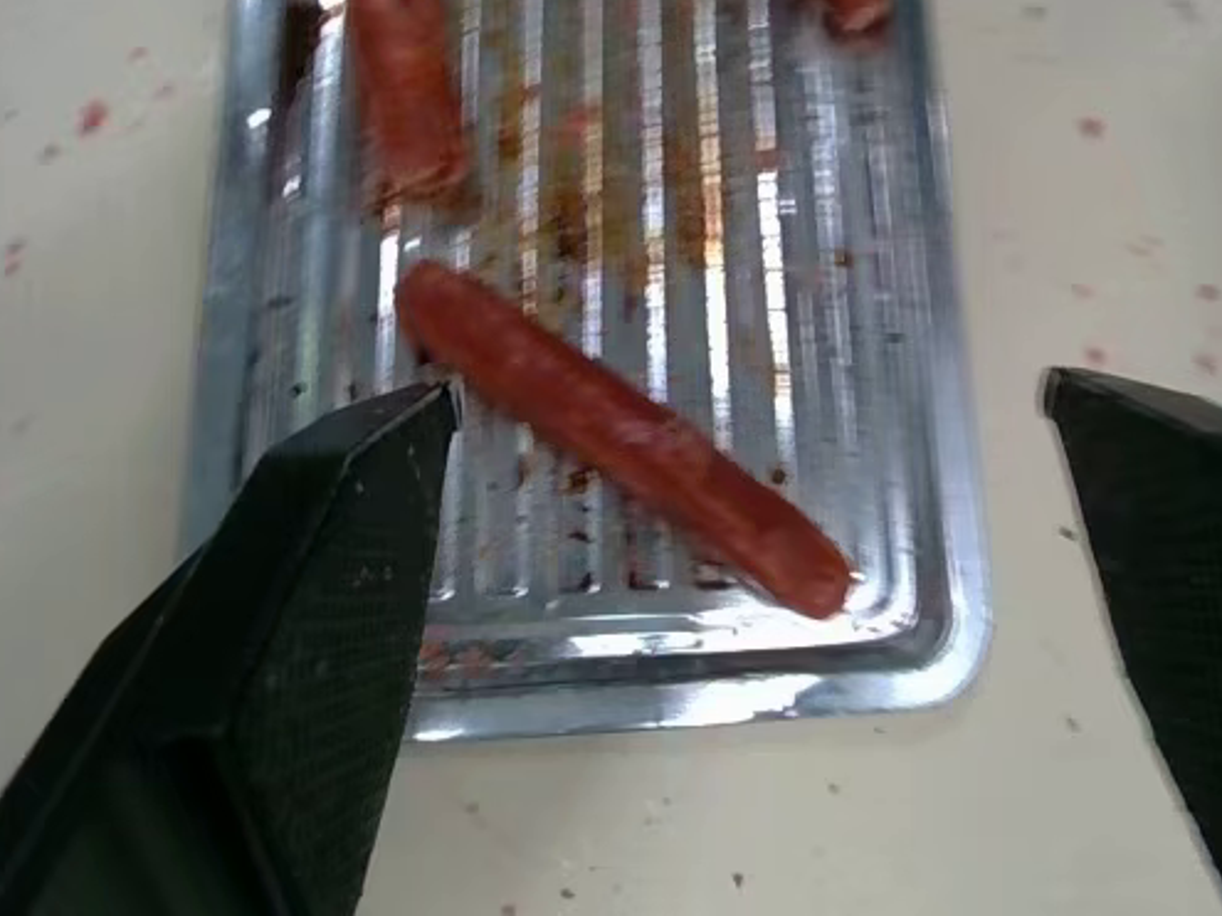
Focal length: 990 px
The longest measurement of the sausage at column 532, row 374 is around 10 centimeters.
The camera is separated from the sausage at column 532, row 374 by 17 centimeters.
